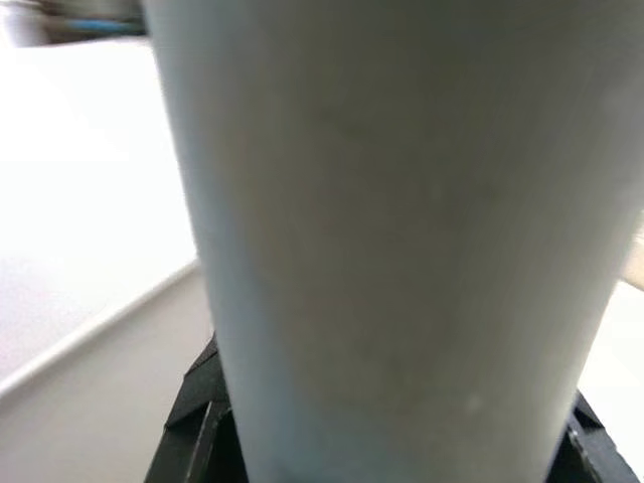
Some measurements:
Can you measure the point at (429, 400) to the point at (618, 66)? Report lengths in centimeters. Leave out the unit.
4.8

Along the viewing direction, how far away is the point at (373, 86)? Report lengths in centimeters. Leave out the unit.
4.7

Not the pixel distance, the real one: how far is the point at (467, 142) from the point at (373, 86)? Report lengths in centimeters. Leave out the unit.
1.3

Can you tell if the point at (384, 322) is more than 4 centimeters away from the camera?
Yes

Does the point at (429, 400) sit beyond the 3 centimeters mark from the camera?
Yes

